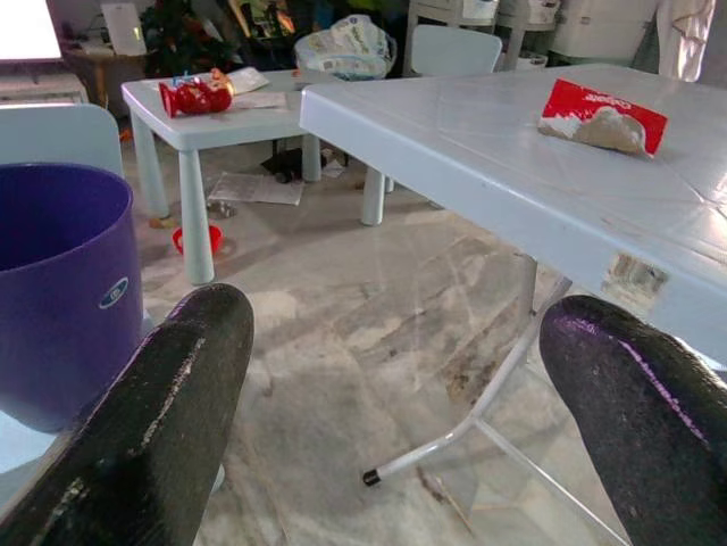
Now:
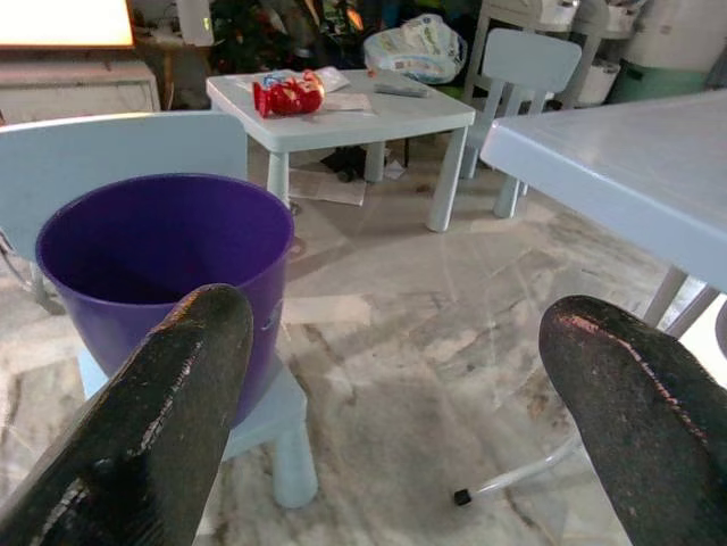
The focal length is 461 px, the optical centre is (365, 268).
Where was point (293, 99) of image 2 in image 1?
[198, 97]
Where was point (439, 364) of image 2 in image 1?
[361, 352]
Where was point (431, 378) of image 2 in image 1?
[351, 365]
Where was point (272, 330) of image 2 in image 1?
[116, 310]
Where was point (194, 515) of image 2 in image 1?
on the gripper
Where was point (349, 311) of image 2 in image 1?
[274, 306]
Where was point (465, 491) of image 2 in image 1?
[374, 471]
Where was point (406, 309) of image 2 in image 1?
[332, 301]
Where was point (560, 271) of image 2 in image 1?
[492, 256]
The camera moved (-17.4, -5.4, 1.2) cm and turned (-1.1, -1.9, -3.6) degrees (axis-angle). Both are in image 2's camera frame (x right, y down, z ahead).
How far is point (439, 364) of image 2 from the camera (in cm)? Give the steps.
In image 1: (361, 352)
Lens distortion: small
With the camera's turn undone = (361, 352) rotated by (1.1, 1.9, 3.6) degrees = (371, 343)
Disparity in x = 371 − 439 = -68 px
Pixels from centre = 371 − 365 = 6 px
Depth = (focal length × move right − pixels from centre × move ahead) / disparity = (461 × (-17.4) − 6 × 1.2) / (-68) = (-8021.4 − 7.2) / (-68) = -8028.6 / (-68) = 118.1 cm
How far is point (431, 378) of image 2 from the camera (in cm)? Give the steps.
In image 1: (351, 365)
Lens distortion: small
With the camera's turn undone = (351, 365) rotated by (1.1, 1.9, 3.6) degrees = (361, 355)
Disparity in x = 361 − 431 = -70 px
Pixels from centre = 361 − 365 = -4 px
Depth = (focal length × move right − pixels from centre × move ahead) / disparity = (461 × (-17.4) − (-4) × 1.2) / (-70) = (-8021.4 − (-4.8)) / (-70) = -8016.6 / (-70) = 114.5 cm
